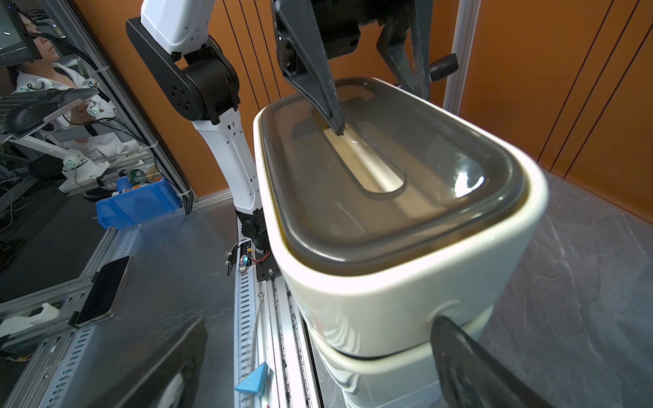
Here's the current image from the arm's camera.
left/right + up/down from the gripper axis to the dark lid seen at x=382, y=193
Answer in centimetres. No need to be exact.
right: 3, up: 4
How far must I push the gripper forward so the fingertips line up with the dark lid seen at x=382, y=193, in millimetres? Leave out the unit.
36
